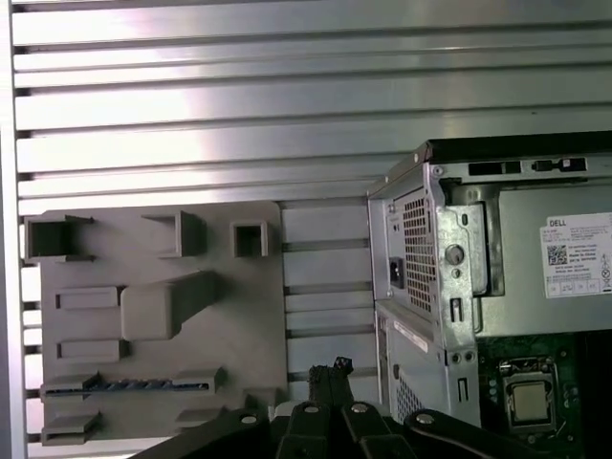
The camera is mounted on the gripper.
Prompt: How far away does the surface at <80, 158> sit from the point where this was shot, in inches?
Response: 13.7 in

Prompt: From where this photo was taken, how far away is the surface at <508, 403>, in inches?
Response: 13.0 in

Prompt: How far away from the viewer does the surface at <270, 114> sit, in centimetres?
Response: 35.2 cm

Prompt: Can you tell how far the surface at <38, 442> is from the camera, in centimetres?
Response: 34.1 cm

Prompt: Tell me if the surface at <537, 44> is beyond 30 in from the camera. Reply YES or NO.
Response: NO

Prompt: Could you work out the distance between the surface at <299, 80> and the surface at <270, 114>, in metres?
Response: 0.042 m

